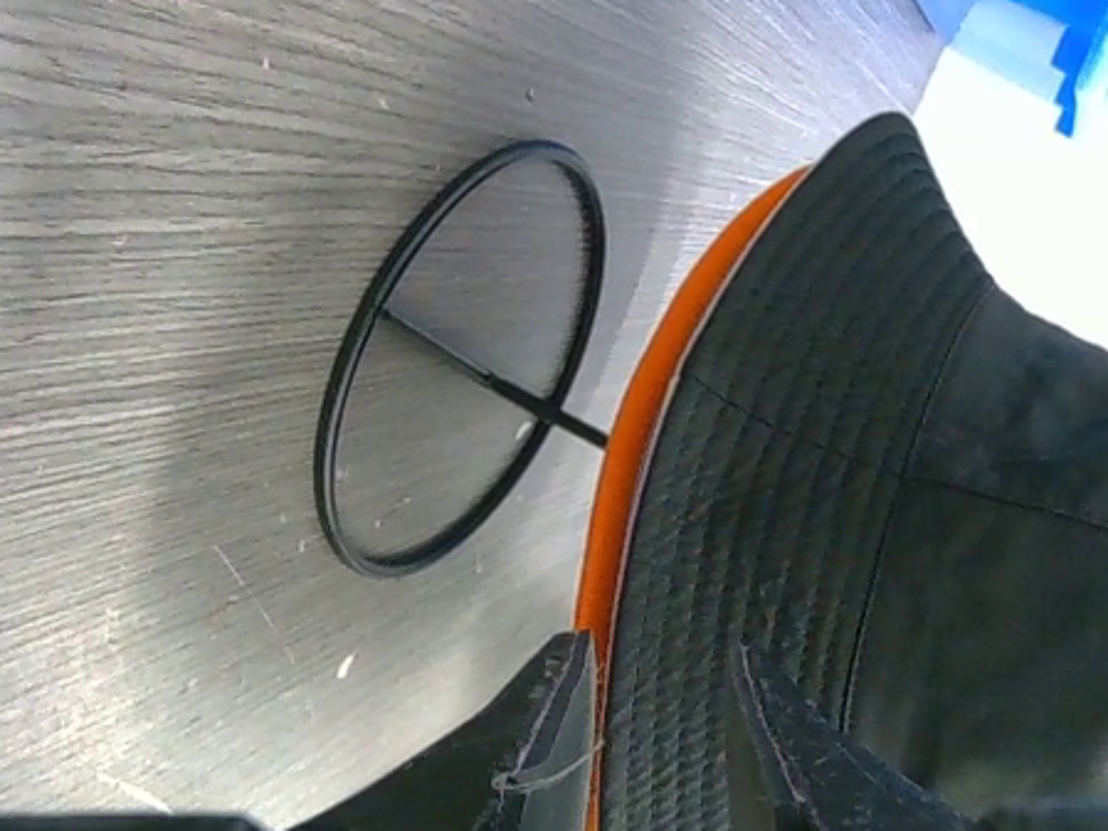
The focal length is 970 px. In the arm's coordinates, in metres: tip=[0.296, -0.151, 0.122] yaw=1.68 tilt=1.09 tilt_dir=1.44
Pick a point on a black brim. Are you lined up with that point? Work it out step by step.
Black brim: pixel (793, 422)
Going straight down, the gripper lands at: (104, 360)
Offset right in the image ≈ 0.073 m
Offset up in the image ≈ -0.037 m
Image right, in the arm's axes = (cos(yaw), sin(yaw)) = (cos(1.68), sin(1.68)) = (-0.109, 0.994)
Image up, in the arm's axes = (-sin(yaw), cos(yaw)) = (-0.994, -0.109)
Move = offset right × image right + offset up × image up = 0.073 × (-0.109, 0.994) + (-0.037) × (-0.994, -0.109) = (0.029, 0.077) m
Target = tip + move = (0.296, -0.151) + (0.029, 0.077) = (0.325, -0.074) m
Distance to move = √(0.029² + 0.077²) = 0.082 m
Lined up (within 0.02 m)? 0.082 ≥ 0.02, so no
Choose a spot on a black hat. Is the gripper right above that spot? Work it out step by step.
Black hat: pixel (1032, 565)
Going straight down, the gripper lands at: (104, 360)
Offset right in the image ≈ 0.073 m
Offset up in the image ≈ -0.048 m
Image right, in the arm's axes = (cos(yaw), sin(yaw)) = (cos(1.68), sin(1.68)) = (-0.109, 0.994)
Image up, in the arm's axes = (-sin(yaw), cos(yaw)) = (-0.994, -0.109)
Move = offset right × image right + offset up × image up = 0.073 × (-0.109, 0.994) + (-0.048) × (-0.994, -0.109) = (0.040, 0.078) m
Target = tip + move = (0.296, -0.151) + (0.040, 0.078) = (0.336, -0.073) m
Distance to move = √(0.040² + 0.078²) = 0.088 m
Lined up (within 0.02 m)? 0.088 ≥ 0.02, so no
